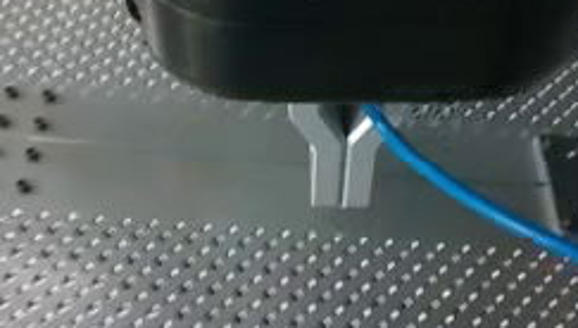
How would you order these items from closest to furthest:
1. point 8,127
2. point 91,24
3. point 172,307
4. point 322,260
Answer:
point 172,307
point 322,260
point 8,127
point 91,24

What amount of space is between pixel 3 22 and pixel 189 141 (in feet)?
0.69

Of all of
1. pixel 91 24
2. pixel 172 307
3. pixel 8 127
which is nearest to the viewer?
pixel 172 307

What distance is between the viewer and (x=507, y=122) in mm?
635

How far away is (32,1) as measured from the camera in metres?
0.66

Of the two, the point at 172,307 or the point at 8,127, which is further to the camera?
the point at 8,127

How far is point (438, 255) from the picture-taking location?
21.60 inches

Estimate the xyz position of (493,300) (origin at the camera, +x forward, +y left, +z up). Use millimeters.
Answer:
(531, -150, -100)

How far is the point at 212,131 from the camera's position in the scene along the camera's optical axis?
0.59 metres

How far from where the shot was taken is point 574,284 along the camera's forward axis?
1.792ft

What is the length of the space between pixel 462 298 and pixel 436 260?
0.112ft

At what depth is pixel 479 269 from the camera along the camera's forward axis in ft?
1.79

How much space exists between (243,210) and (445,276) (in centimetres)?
16.0

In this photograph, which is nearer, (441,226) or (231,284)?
(231,284)

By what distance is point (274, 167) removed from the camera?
22.86 inches

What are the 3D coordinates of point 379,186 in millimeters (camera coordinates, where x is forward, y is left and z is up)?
(582, -73, -18)

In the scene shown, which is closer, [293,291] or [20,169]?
[293,291]

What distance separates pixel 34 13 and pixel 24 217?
0.711 feet

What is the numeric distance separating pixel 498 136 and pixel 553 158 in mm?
48

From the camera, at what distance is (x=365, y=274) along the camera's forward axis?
1.746 ft

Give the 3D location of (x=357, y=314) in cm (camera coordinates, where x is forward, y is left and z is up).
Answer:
(51.3, -4.9, -10.7)

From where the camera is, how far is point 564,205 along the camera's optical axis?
0.58 metres

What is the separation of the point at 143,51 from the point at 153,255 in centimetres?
20.6
